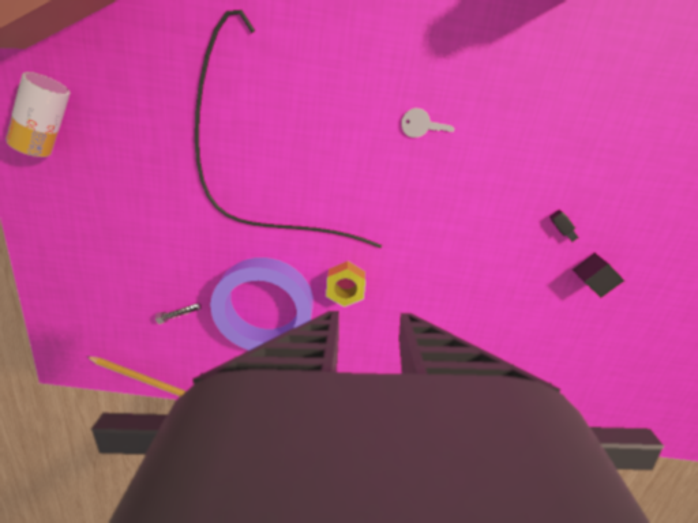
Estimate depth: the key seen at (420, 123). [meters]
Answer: About 0.370 m.
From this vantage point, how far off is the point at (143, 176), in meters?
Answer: About 0.399 m.
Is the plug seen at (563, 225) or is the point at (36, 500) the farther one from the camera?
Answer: The point at (36, 500) is more distant.
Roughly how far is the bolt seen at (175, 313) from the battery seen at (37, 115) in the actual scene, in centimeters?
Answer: Around 22.1 cm.
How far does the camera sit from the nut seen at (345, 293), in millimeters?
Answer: The camera is 441 mm from the nut seen at (345, 293).
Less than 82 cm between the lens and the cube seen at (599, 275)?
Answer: Yes.
